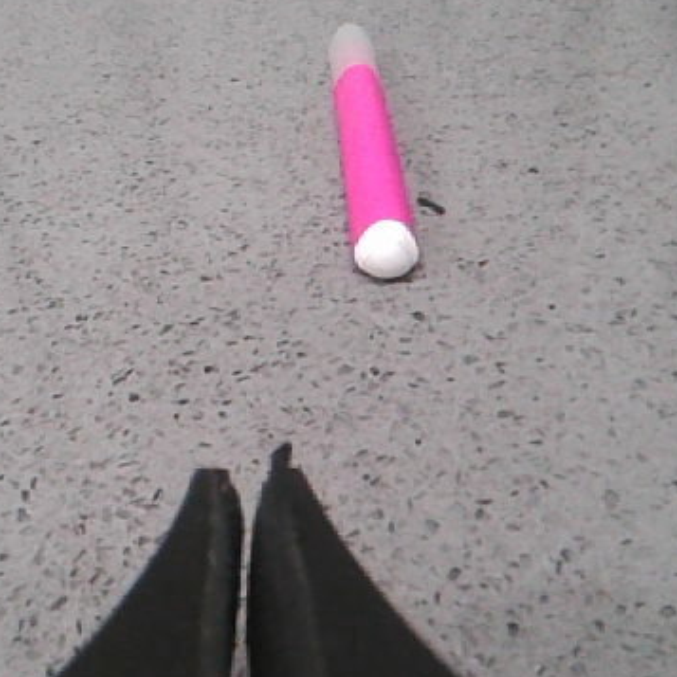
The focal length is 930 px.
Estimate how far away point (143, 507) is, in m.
0.179
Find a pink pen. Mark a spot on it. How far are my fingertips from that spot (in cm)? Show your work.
Where the fingertips would meet: at (244, 535), depth ≈ 11.6 cm
Pink pen: at (370, 152), depth ≈ 25.8 cm
Forward = object depth - fingertip depth = 25.8 - 11.6 = 14.2 cm
Right of the fingertips ≈ 3.4 cm
Down from the fingertips ≈ -6.5 cm
Total distance = √(forward² + right² + down²) = √(14.2² + 3.4² + (-6.5)²) = 16.0 cm
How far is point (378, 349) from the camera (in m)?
0.209
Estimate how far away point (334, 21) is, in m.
0.376
